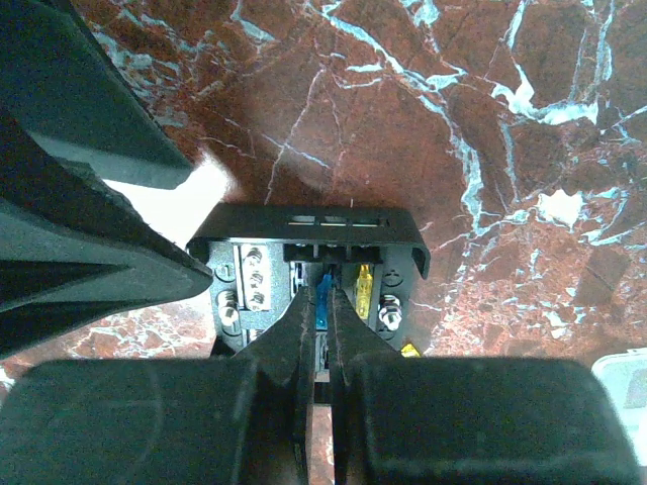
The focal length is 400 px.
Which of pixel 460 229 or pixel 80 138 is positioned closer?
pixel 80 138

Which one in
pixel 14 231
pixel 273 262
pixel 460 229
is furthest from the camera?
pixel 460 229

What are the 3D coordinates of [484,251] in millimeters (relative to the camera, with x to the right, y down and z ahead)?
(70, 2, 176)

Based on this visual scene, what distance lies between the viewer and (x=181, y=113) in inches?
5.91

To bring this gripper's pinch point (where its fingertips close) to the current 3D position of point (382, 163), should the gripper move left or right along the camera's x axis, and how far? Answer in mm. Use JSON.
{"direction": "right", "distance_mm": 28}

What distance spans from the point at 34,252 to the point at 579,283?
206mm

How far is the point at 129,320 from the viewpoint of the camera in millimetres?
198

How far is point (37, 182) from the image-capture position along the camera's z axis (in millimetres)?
65

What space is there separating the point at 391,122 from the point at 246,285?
8.3cm

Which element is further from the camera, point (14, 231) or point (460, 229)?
point (460, 229)

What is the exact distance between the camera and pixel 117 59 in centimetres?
14.1

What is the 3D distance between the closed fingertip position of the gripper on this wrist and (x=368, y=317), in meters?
0.026

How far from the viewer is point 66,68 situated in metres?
0.103

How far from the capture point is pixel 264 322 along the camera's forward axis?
0.528 ft

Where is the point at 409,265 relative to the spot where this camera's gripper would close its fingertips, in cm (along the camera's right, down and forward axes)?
(3.8, -1.0, 0.4)

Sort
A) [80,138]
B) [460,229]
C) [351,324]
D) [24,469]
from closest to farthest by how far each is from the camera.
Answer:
1. [24,469]
2. [351,324]
3. [80,138]
4. [460,229]

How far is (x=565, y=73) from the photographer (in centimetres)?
14.1

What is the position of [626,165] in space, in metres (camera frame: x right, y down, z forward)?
(0.120, -0.032, 0.157)

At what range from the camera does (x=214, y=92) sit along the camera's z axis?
14.6cm

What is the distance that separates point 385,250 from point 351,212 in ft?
0.075

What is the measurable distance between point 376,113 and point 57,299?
0.390ft

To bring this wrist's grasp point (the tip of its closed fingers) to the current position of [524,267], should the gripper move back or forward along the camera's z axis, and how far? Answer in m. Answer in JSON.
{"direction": "forward", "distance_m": 0.031}

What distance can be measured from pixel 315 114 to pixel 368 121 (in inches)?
0.79

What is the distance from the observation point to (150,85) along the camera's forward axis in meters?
0.145

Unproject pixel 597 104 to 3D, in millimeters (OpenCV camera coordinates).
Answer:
(101, -53, 146)

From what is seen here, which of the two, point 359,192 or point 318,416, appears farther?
point 359,192

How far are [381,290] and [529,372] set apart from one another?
0.416ft
